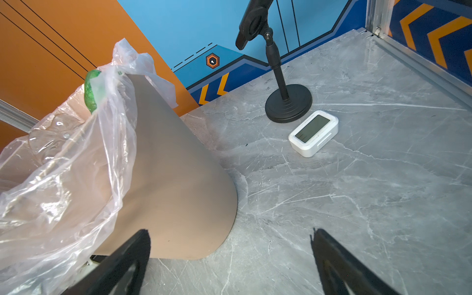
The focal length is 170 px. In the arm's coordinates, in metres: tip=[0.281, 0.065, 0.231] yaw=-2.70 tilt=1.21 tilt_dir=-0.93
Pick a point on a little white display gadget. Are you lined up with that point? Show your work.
Little white display gadget: pixel (318, 128)
Where the gripper would land if lowered vertically: (299, 268)
Offset right in the picture ≈ 0.096 m
Offset up in the picture ≈ 0.200 m
Picture right, in the arm's axes = (cos(yaw), sin(yaw)) = (cos(-2.70), sin(-2.70)) = (-0.904, -0.427)
Picture up, in the arm's axes = (-sin(yaw), cos(yaw)) = (0.427, -0.904)
Move = offset right × picture right + offset up × picture up = 0.096 × (-0.904, -0.427) + 0.200 × (0.427, -0.904) = (-0.001, -0.222) m
Target = tip + move = (0.281, 0.065) + (-0.001, -0.222) = (0.280, -0.157) m
Length of the move = √((-0.001)² + (-0.222)²) = 0.222 m
Lined up (within 0.02 m)? 0.222 ≥ 0.02, so no
